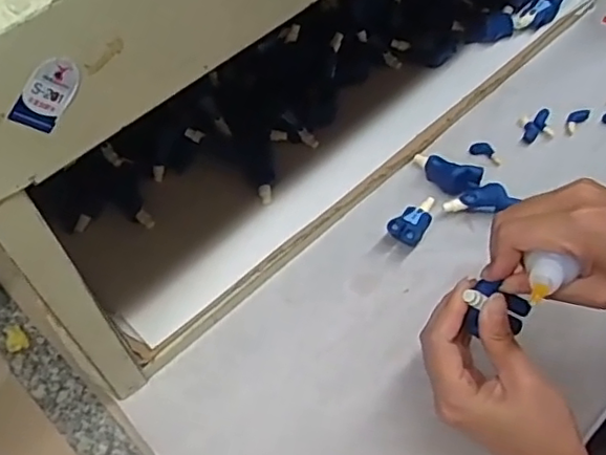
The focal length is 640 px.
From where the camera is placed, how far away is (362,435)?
0.402 m

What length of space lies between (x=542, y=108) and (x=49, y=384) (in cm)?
44.9

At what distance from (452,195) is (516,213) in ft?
0.517

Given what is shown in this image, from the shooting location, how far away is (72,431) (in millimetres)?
417

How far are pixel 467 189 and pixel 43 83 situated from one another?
34.9 centimetres

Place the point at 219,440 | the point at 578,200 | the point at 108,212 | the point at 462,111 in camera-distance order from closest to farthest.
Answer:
the point at 578,200
the point at 219,440
the point at 108,212
the point at 462,111

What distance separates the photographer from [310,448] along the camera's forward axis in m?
0.398

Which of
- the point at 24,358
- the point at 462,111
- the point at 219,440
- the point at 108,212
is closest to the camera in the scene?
the point at 219,440

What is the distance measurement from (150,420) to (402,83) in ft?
1.147

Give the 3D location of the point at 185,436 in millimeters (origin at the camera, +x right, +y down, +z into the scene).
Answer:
(-75, 134, 407)

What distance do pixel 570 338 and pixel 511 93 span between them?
230mm

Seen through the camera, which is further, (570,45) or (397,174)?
(570,45)

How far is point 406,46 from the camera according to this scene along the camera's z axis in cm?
57.2

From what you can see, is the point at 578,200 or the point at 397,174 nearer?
the point at 578,200

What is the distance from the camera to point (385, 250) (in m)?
0.488

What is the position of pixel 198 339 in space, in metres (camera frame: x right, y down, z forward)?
(-0.074, 0.079, 0.453)

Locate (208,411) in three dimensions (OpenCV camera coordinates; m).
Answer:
(-0.062, 0.120, 0.417)

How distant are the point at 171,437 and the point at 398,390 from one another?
15.0 centimetres

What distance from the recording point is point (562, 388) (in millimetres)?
427

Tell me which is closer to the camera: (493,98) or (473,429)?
(473,429)

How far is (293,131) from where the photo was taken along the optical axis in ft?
1.728

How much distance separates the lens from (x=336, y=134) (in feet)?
1.768

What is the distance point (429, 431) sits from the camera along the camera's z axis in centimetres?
40.0
